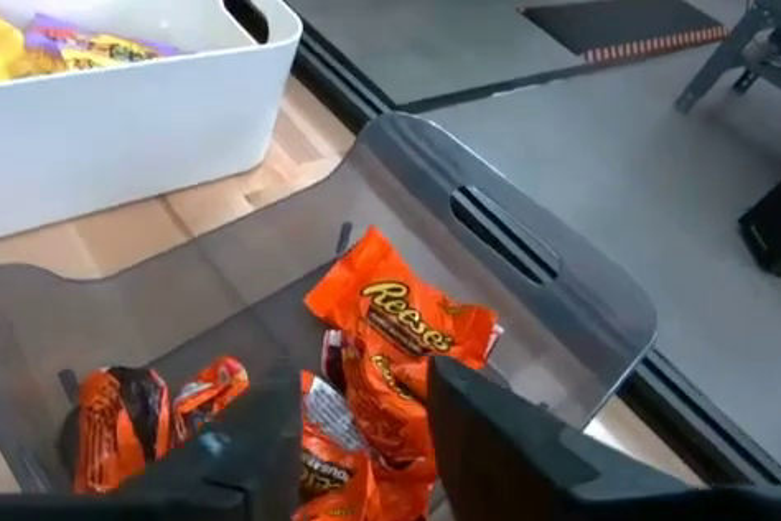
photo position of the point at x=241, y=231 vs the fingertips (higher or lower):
higher
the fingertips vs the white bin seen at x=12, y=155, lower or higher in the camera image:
lower
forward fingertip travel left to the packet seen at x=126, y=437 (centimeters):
5.7
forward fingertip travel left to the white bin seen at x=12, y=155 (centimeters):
12.6
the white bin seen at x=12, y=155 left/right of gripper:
left
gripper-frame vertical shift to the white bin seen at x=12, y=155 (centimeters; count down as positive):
-3.2
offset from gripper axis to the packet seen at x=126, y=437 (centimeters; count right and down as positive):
(-7.9, 5.4)
